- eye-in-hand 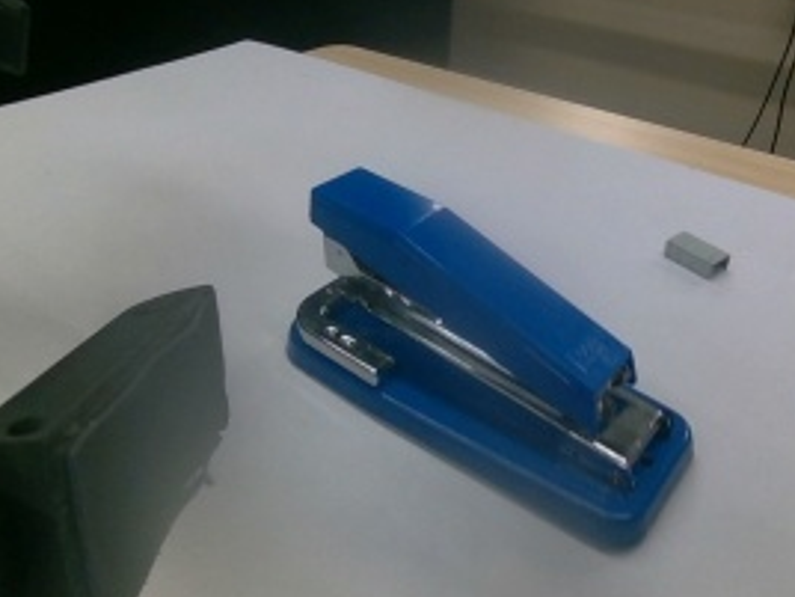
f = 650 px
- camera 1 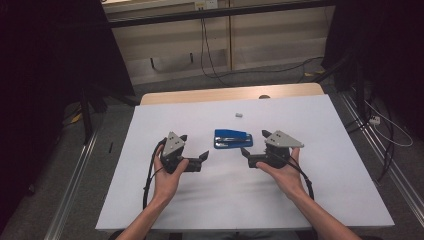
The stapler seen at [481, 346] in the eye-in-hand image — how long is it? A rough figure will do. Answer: It measures roughly 5 inches.
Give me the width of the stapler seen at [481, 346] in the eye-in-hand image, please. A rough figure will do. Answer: I'd estimate 2 inches.
